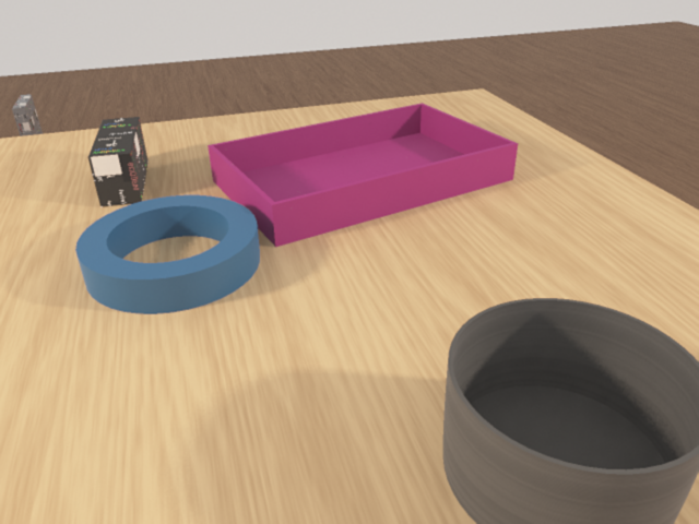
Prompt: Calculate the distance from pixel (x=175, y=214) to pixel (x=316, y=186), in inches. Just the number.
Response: 4.8

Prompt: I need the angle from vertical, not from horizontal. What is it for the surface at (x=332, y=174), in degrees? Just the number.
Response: 90

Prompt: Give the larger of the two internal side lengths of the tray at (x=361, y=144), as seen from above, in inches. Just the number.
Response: 8.2

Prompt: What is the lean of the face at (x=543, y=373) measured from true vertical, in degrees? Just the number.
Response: 3

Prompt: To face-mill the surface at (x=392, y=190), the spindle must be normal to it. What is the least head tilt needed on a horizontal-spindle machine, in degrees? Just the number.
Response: 0

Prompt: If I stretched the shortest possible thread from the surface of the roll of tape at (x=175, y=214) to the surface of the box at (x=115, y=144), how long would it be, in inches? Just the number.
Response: 2.0

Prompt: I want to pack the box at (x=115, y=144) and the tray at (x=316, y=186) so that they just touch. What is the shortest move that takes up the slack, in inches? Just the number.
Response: 2.2

